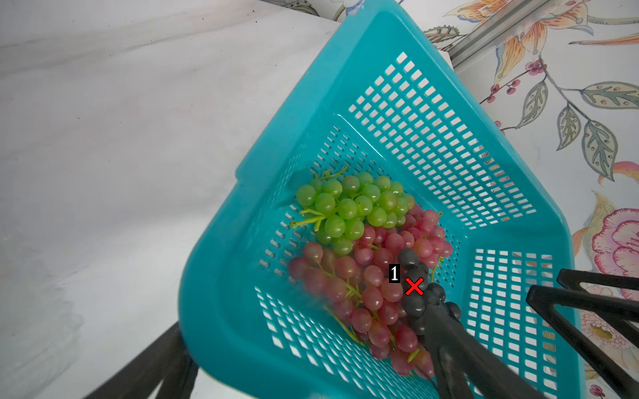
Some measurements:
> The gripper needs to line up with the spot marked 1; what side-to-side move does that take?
right by 3.3 inches
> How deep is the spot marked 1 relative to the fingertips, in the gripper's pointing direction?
3.0 inches
